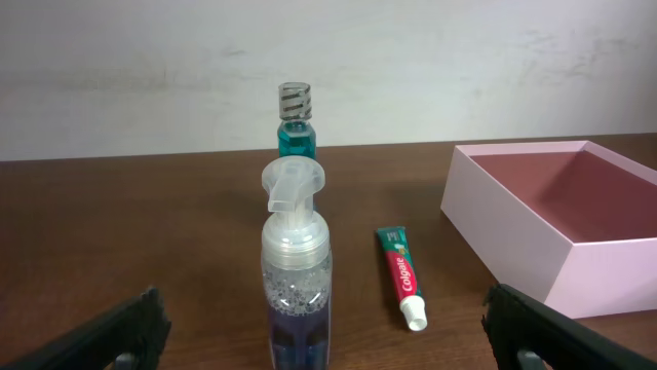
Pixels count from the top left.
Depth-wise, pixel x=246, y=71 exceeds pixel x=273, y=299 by 36.7cm.
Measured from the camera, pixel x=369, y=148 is 62.6cm away.
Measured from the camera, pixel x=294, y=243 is 17.7cm away.
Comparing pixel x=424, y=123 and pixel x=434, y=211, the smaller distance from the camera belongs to pixel x=434, y=211.
